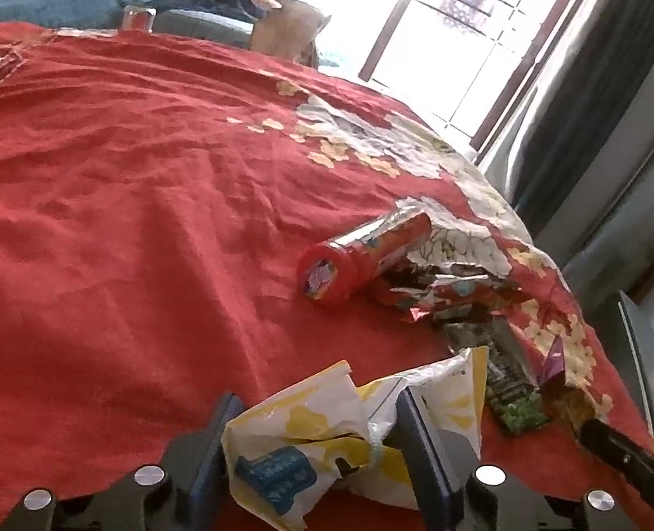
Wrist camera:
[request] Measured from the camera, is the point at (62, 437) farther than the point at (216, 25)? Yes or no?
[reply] no
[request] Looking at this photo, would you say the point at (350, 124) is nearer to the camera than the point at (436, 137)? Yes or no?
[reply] yes
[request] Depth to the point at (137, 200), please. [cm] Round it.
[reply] about 18cm
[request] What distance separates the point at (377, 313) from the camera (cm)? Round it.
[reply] about 19cm
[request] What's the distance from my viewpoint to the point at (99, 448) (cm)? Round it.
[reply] about 9cm
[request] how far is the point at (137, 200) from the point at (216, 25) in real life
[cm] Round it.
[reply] about 162cm
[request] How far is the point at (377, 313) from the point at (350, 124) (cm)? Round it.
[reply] about 29cm
